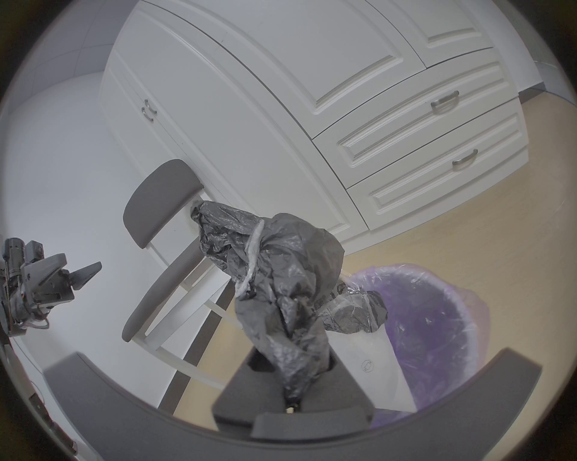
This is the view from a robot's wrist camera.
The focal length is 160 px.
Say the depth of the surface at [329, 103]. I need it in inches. Approx. 13.2in.
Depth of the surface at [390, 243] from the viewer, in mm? Approx. 515mm.
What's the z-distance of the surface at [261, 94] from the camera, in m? Approx. 0.355m.
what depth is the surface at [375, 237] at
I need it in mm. Approx. 545mm.
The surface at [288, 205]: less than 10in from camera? Nope.
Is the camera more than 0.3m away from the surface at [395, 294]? Nope.
